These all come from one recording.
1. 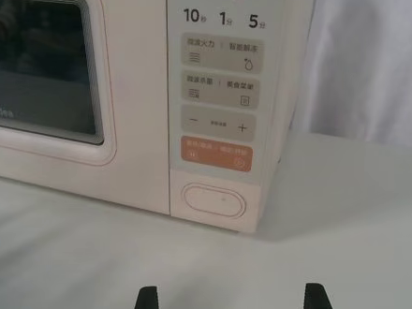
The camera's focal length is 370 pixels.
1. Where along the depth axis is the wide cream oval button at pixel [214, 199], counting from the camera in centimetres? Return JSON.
{"result_cm": 31.7}
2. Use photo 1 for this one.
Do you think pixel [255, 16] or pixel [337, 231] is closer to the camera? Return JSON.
{"result": "pixel [255, 16]"}
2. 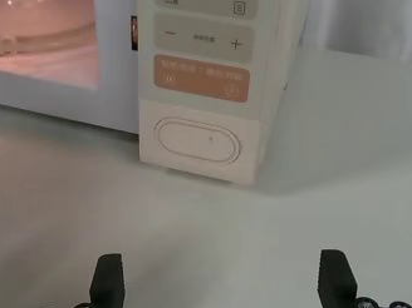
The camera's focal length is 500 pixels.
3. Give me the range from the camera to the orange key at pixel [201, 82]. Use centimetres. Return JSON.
{"result_cm": 29.4}
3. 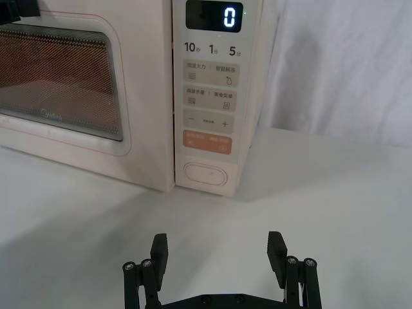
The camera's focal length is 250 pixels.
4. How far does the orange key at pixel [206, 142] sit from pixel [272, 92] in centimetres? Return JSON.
{"result_cm": 35.2}
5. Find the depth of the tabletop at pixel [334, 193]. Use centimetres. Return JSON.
{"result_cm": 36.7}
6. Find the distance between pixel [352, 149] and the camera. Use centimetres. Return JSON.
{"result_cm": 48.2}
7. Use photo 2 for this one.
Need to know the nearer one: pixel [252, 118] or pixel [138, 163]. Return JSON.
{"result": "pixel [252, 118]"}
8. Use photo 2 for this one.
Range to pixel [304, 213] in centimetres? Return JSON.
{"result_cm": 33.6}
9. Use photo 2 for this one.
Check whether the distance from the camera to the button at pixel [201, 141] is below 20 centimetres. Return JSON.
{"result": false}
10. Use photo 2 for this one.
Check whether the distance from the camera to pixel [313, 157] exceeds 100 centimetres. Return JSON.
{"result": false}
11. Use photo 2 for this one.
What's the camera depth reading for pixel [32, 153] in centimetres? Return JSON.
{"result_cm": 36.6}
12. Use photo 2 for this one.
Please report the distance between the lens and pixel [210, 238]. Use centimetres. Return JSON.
{"result_cm": 31.4}
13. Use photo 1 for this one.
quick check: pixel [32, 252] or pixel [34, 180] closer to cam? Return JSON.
{"result": "pixel [32, 252]"}
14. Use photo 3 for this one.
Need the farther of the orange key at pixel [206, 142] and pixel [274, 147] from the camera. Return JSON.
{"result": "pixel [274, 147]"}
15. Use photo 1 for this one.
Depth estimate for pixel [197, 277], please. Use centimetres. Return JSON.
{"result_cm": 29.6}
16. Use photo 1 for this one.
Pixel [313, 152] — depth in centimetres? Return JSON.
{"result_cm": 49.0}
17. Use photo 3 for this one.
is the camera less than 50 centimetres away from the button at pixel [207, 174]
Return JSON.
{"result": true}
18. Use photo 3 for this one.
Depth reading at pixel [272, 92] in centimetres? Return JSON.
{"result_cm": 58.5}
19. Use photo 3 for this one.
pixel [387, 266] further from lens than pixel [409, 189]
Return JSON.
{"result": false}
